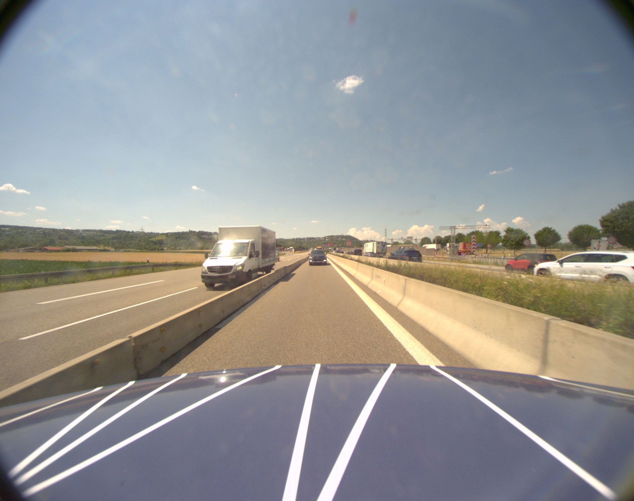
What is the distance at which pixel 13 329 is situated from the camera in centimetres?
540

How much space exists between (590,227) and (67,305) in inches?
4274

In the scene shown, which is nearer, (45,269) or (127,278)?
(127,278)

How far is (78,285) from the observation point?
13.1 metres

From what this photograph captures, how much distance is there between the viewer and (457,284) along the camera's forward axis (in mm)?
5796

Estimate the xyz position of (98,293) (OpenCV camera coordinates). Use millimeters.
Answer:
(-10039, 1861, 10157)

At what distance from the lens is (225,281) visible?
9.39 metres

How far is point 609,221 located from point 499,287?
59.2m

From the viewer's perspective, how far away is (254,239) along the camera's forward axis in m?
11.9

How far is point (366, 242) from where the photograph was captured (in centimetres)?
6789

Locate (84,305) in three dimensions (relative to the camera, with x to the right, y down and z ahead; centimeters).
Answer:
(-827, 185, 787)

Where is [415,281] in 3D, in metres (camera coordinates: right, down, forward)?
(2.75, 0.81, 6.26)

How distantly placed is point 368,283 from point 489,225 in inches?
1772

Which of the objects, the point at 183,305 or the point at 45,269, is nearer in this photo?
the point at 183,305

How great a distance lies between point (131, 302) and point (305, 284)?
6.88 meters

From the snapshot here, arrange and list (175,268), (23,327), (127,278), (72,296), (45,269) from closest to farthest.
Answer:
(23,327) → (72,296) → (127,278) → (175,268) → (45,269)

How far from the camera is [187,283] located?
13091mm

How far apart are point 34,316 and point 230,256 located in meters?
6.13

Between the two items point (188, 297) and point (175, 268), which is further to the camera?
point (175, 268)

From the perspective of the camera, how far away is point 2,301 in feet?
29.5

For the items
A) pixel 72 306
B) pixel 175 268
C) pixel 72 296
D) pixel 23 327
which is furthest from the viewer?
pixel 175 268

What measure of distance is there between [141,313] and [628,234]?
221ft

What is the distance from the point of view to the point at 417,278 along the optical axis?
7098 millimetres
